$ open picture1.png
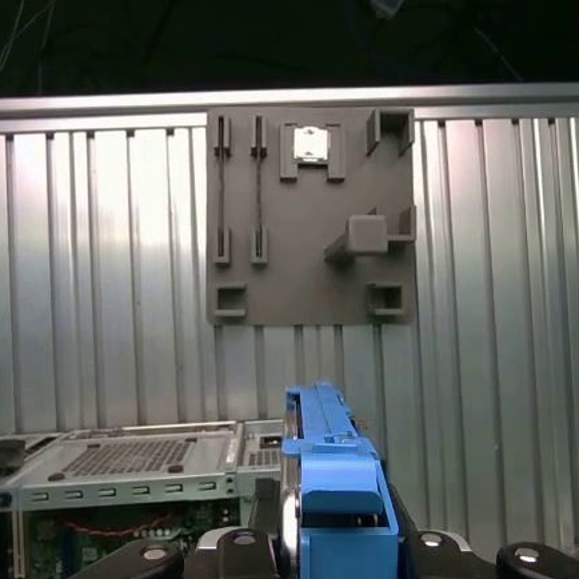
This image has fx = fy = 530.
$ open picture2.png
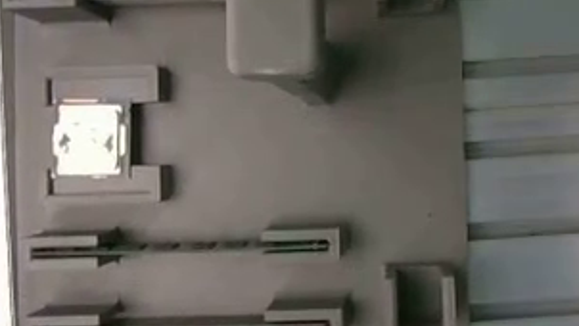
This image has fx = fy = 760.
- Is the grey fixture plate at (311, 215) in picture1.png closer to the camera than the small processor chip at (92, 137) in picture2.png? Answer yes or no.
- No.
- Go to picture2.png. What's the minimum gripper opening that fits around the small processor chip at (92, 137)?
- About 34 mm.
